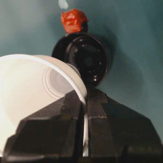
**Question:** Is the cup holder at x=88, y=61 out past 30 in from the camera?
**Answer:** no

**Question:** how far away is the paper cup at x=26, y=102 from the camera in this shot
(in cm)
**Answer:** 15.7 cm

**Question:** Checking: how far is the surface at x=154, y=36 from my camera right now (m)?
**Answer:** 0.294 m

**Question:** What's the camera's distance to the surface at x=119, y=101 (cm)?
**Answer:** 32.3 cm

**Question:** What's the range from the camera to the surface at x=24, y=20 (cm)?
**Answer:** 34.2 cm

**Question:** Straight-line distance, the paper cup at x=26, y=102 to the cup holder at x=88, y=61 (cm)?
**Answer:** 16.8 cm

